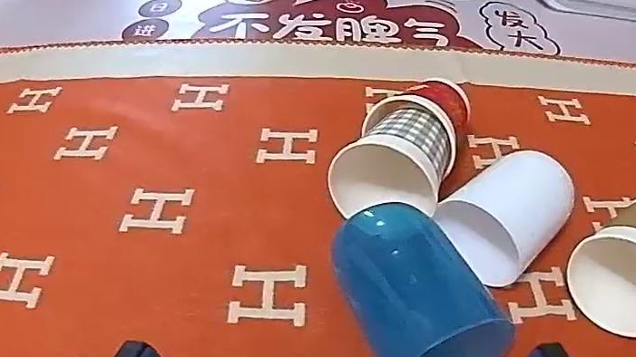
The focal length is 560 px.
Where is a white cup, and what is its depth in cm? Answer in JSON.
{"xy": [507, 213], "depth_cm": 32.0}
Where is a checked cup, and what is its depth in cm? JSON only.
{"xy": [398, 163], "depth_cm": 34.6}
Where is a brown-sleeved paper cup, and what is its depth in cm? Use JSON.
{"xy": [630, 267], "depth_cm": 31.0}
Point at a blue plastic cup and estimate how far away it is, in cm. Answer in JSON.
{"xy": [416, 299], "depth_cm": 26.5}
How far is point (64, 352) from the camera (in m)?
0.288
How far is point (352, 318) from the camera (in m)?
0.324
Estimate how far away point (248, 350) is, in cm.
30.3
